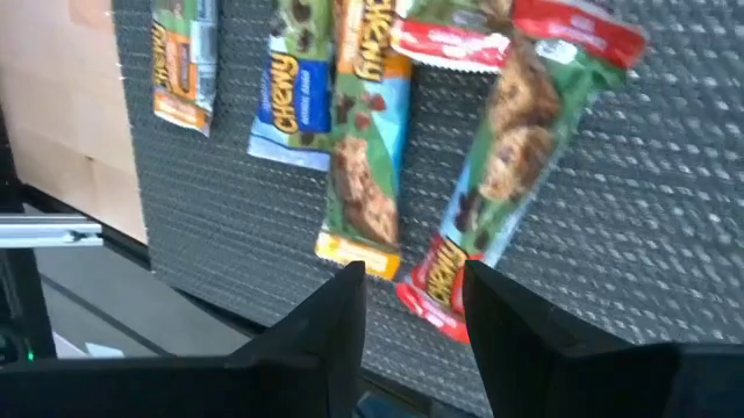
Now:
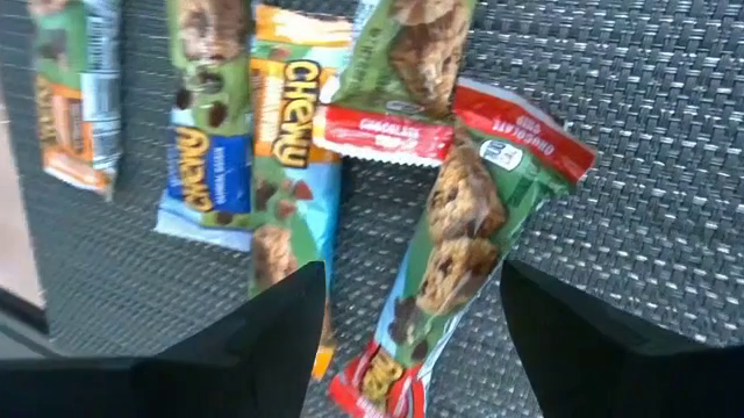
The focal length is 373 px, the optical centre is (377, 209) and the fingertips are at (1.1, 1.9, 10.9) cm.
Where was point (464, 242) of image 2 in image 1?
[523, 133]
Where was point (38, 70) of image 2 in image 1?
[157, 20]
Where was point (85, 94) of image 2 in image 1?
[192, 40]
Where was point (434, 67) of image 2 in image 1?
out of view
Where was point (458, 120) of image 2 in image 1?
[516, 27]
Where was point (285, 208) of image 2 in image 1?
[363, 119]
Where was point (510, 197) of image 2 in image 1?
[565, 86]
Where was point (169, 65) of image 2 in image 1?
[262, 14]
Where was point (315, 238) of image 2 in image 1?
[387, 148]
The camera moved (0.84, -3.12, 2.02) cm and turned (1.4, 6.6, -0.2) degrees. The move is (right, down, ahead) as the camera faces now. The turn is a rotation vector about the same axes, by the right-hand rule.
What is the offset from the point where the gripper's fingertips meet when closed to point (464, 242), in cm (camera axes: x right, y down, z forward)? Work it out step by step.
Match in image 1: (523, 133)
Lens distortion: small
With the camera's turn undone = (523, 133) rotated by (-1.4, -6.6, 0.2) degrees = (475, 145)
Disparity in y = 145 - 242 = -97 px
Pixels from centre = 145 - 209 = -64 px
Depth = (focal length * move down - pixels from centre * move ahead) / disparity = (373 * (-3.12) - (-64) * 2.02) / (-97) = (-1163.76 - (-129.28)) / (-97) = -1034.48 / (-97) = 10.7 cm
Right of the camera = (x - centre x) * depth / focal length = (464 - 377) * 10.7 / 373 = 2.5 cm
Down from the camera = (y - centre y) * depth / focal length = (242 - 209) * 10.7 / 373 = 0.9 cm
Offset = (right, down, depth) - fingertips = (2.5, 0.9, 10.7) - (1.1, 1.9, 10.9) = (1.4, -1.0, -0.2) cm
If I closed now, would that point be between the fingertips? yes
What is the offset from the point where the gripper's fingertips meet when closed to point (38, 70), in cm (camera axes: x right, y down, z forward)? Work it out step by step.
Match in image 1: (157, 20)
Lens distortion: small
With the camera's turn undone = (157, 20) rotated by (-1.4, -6.6, 0.2) degrees = (99, 16)
Disparity in x = 99 - 38 = 61 px
Pixels from centre = 99 - 377 = -278 px
Depth = (focal length * move right - pixels from centre * move ahead) / disparity = (373 * 0.84 - (-278) * 2.02) / 61 = (313.32 - (-561.56)) / 61 = 874.88 / 61 = 14.3 cm
Right of the camera ~ -13.2 cm
Down from the camera ~ -5.4 cm
Offset = (right, down, depth) - fingertips = (-13.2, -5.4, 14.3) - (1.1, 1.9, 10.9) = (-14.3, -7.3, 3.4) cm
If I closed now, would that point be between the fingertips? no
